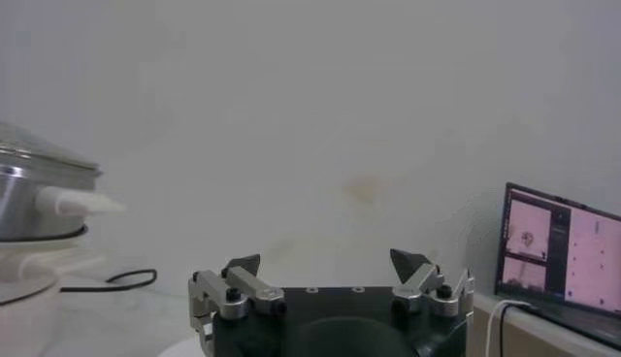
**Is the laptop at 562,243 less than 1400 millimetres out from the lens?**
yep

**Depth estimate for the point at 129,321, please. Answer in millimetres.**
about 500 millimetres

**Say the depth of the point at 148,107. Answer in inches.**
about 27.3 inches

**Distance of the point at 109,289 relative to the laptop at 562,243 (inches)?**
about 36.6 inches

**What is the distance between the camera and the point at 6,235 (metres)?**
about 0.265 metres

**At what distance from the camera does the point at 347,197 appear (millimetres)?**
about 753 millimetres

